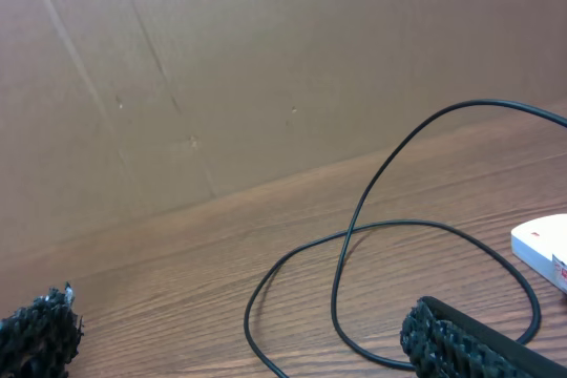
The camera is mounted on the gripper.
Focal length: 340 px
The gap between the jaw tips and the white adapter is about 0.310 metres.
